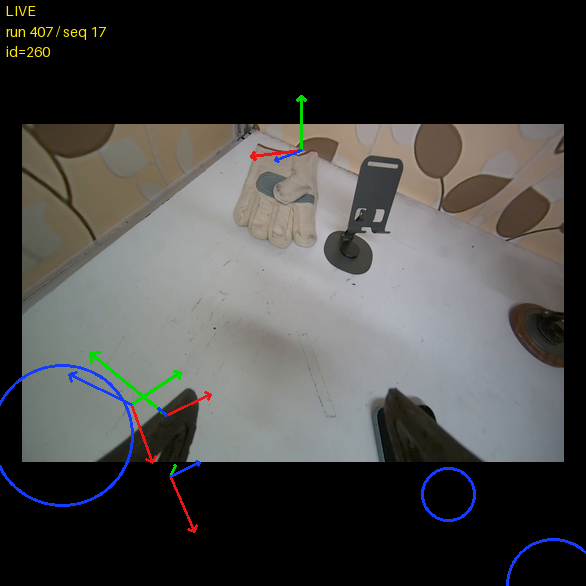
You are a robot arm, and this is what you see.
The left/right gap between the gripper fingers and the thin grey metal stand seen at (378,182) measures eleven centimetres to the right.
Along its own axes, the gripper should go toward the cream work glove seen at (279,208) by two centimetres to the left and six centimetres up.
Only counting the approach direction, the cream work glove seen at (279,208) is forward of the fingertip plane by twenty-eight centimetres.
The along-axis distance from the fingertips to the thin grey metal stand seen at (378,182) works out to twenty-one centimetres.
